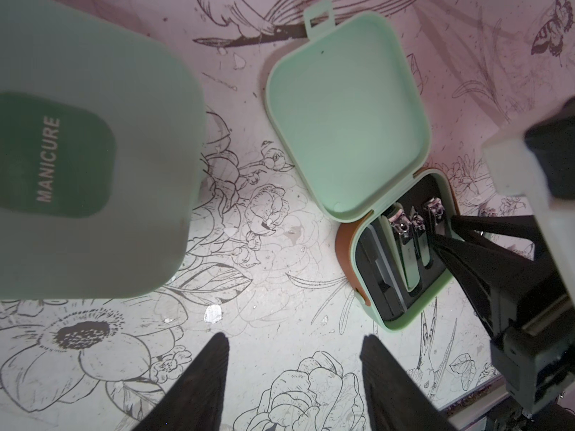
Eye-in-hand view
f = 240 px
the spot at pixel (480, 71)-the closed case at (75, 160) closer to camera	the closed case at (75, 160)
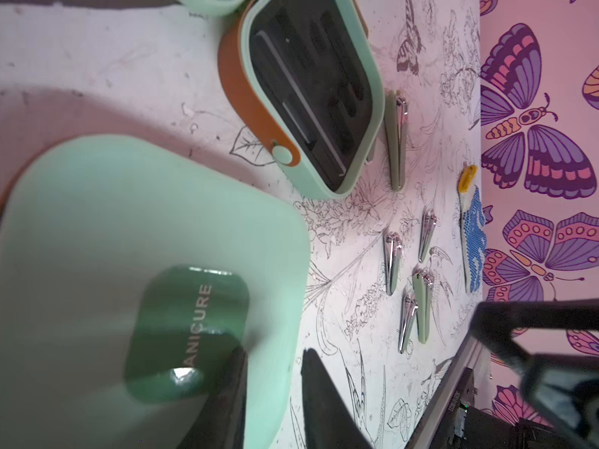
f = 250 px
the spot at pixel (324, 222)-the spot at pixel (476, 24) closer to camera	the spot at pixel (324, 222)
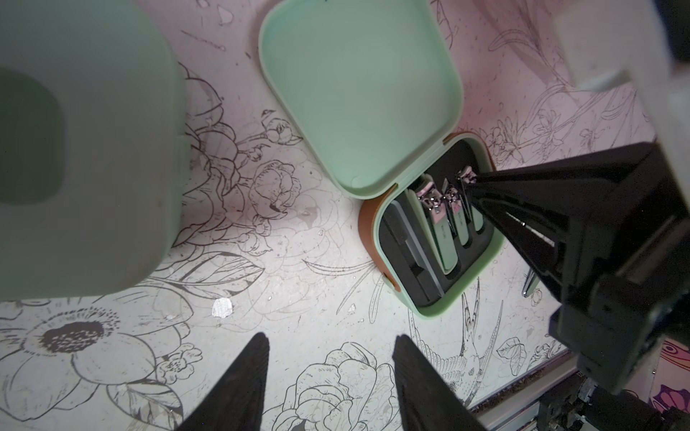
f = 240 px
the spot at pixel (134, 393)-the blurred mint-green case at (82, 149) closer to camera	the blurred mint-green case at (82, 149)
